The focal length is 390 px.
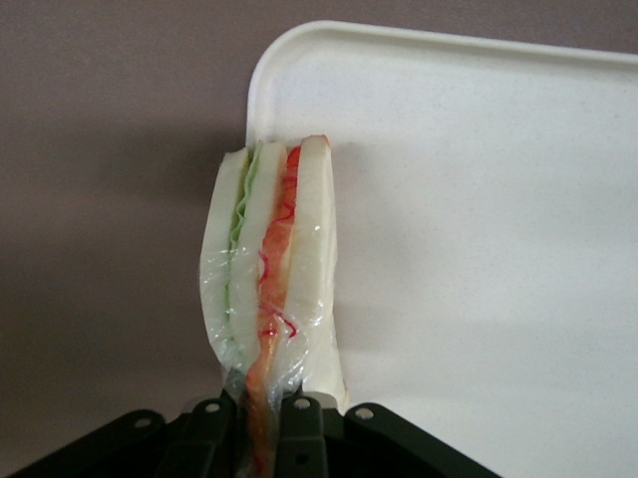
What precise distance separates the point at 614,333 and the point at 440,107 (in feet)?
0.512

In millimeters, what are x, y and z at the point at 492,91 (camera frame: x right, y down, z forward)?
(79, -71, 177)

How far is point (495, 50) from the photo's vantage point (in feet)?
0.565

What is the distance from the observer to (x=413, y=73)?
0.177 meters

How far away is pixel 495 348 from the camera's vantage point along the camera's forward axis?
0.216 m

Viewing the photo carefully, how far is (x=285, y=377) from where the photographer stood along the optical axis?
12.3 centimetres

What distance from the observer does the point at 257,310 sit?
12.9 cm

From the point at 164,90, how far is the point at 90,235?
0.297 ft

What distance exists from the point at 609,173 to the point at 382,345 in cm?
14.3

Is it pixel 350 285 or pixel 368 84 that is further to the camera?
pixel 350 285

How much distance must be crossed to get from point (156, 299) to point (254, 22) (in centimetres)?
15.4

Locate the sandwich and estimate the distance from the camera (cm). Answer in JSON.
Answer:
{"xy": [269, 269], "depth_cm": 13.2}

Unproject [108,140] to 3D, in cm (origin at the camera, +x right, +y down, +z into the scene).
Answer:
(-10.8, -5.2, 19.5)

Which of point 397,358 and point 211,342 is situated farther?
point 397,358

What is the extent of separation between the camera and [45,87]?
0.189 meters

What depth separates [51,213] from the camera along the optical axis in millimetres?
209

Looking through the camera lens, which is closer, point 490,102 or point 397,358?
point 490,102

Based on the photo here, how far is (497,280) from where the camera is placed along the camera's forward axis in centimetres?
20.5
